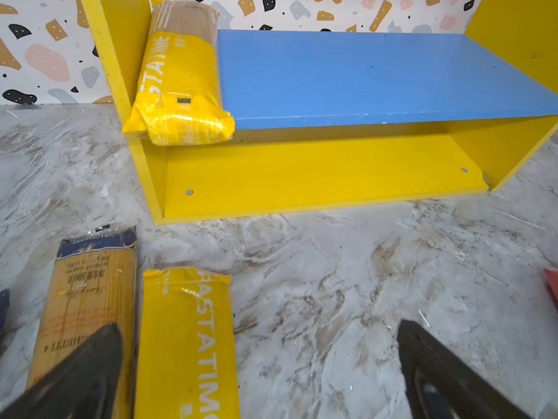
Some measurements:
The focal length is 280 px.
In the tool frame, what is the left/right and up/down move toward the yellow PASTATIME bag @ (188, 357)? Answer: 0.059 meters to the left, 0.137 meters down
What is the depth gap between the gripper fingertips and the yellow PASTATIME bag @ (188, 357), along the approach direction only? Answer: 0.086 meters
